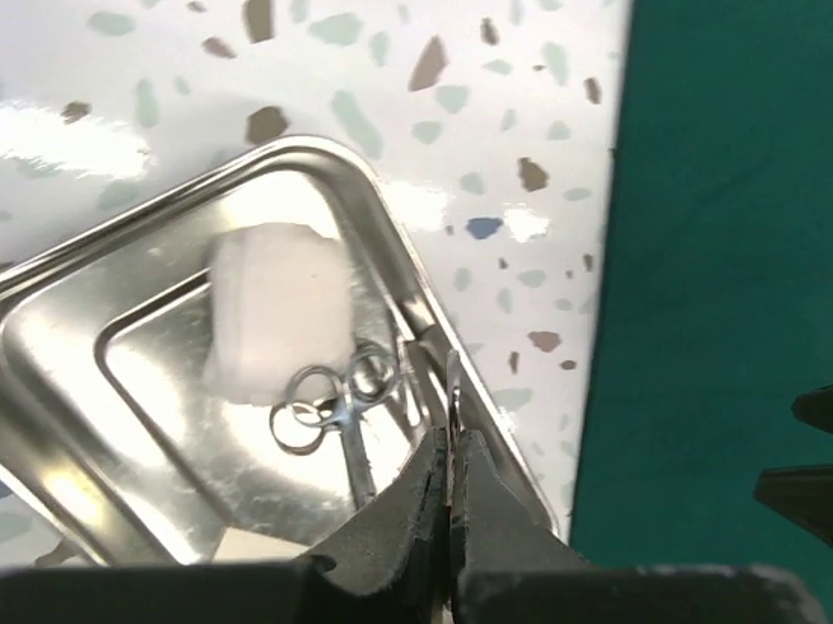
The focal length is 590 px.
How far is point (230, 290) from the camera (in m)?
0.228
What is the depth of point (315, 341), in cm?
25.2
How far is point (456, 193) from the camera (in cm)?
28.7
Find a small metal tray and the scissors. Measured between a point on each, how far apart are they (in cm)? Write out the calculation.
Small metal tray: pixel (114, 441), depth ~ 23.8 cm
Scissors: pixel (370, 364), depth ~ 28.0 cm
Gap across the image ~ 10.1 cm
Depth gap = 28.0 - 23.8 = 4.2 cm
Distance = sqrt(gap across the image**2 + depth gap**2) = sqrt(10.1**2 + 4.2**2) = 10.9 cm
